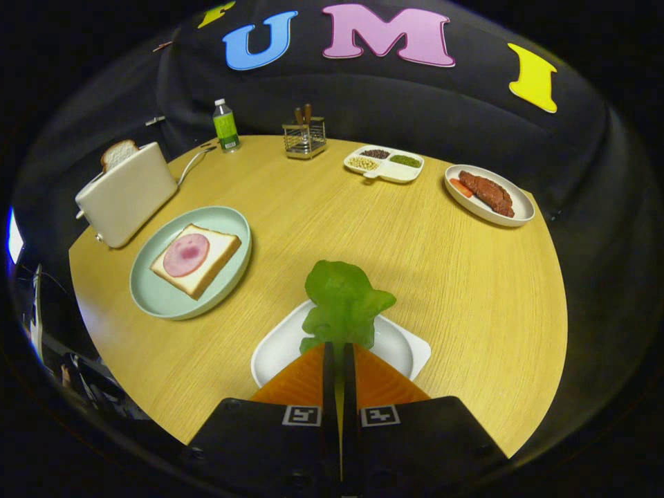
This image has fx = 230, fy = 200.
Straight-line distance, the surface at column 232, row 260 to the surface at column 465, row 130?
62.9 cm
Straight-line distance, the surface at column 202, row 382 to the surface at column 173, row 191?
47.2 cm
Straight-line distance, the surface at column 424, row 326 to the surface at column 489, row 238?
21.0 cm
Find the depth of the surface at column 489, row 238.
30.1 cm
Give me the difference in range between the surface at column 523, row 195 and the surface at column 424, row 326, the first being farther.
11.7 cm
